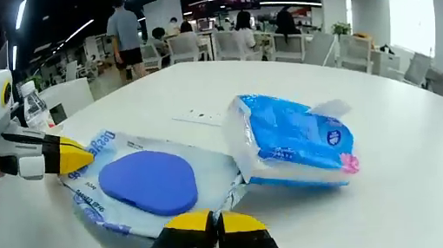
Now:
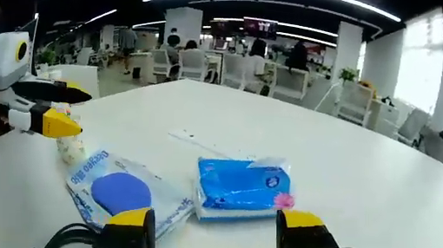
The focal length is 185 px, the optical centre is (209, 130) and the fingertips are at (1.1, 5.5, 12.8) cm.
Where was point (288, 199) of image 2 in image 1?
[352, 160]
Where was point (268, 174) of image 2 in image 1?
[329, 127]
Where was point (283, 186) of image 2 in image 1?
[346, 143]
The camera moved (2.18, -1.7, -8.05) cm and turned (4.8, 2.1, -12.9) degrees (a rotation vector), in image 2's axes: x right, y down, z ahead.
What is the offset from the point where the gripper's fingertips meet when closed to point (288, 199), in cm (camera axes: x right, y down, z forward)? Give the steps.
Same point in image 1: (352, 160)
Lens distortion: too large to triangulate
Depth ≈ 23.3 cm
Right of the camera ≈ 11.2 cm
Down from the camera ≈ 9.7 cm
Offset = (right, down, depth) - fingertips = (11.2, 9.7, 23.3) - (1.1, 5.5, 12.8) = (10.1, 4.2, 10.5) cm
Between the fingers? no
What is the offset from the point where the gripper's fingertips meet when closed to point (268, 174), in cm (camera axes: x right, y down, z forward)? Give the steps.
Same point in image 1: (329, 127)
Lens distortion: too large to triangulate
Depth ≈ 25.0 cm
Right of the camera ≈ 8.4 cm
Down from the camera ≈ 6.3 cm
Offset = (right, down, depth) - fingertips = (8.4, 6.3, 25.0) - (1.1, 5.5, 12.8) = (7.3, 0.8, 12.2) cm
Between the fingers? no
